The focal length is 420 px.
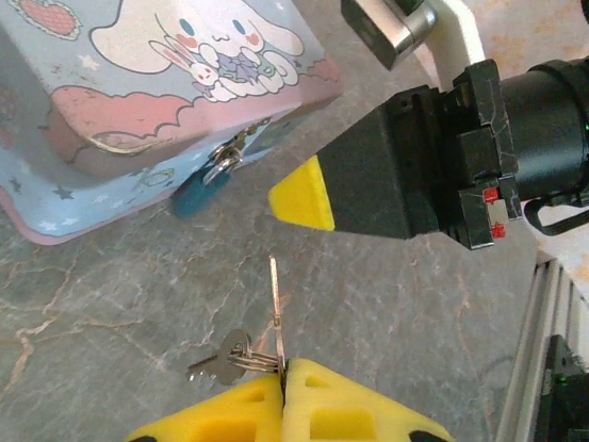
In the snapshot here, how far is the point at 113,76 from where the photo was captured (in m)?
0.13

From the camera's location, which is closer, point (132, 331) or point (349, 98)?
point (132, 331)

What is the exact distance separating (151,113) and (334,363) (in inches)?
6.99

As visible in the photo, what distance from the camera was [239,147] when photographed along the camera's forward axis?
0.19 metres

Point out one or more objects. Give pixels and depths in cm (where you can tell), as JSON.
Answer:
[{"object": "padlock", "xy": [198, 193], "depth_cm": 20.4}, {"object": "key", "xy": [277, 312]}]

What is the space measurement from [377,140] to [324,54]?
9.4cm

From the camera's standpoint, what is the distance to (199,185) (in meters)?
0.20

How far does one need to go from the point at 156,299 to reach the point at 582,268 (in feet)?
2.32

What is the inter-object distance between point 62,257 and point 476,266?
0.41 meters

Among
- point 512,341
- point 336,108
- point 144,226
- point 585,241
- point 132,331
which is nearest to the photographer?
point 132,331

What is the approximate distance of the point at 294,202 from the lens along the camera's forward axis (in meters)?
0.20

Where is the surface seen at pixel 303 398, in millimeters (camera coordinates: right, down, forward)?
(1, 32, 74)

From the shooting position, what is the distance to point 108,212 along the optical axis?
0.17 metres

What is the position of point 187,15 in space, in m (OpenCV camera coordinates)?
(-0.044, -0.085, 0.173)

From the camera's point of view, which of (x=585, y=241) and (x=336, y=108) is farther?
(x=585, y=241)

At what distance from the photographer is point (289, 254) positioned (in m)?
0.26

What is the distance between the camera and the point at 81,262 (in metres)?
0.17

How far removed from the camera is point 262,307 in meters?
0.23
